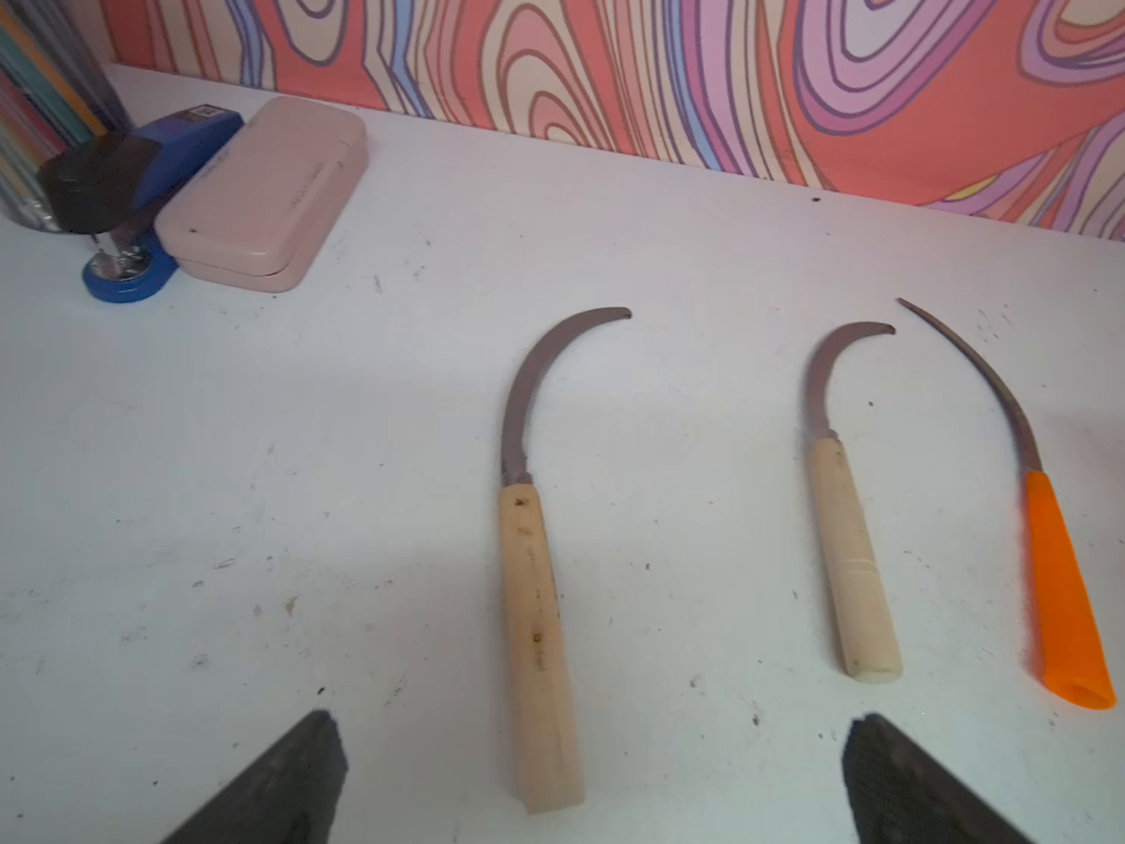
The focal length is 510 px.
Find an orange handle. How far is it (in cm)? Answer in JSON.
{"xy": [1075, 671], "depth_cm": 25.9}
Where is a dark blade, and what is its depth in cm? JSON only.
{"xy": [560, 336], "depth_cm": 33.8}
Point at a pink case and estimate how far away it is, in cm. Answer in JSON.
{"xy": [244, 227], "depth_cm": 29.2}
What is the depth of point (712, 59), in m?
0.465
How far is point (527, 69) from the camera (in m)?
0.457
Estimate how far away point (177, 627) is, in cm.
20.7
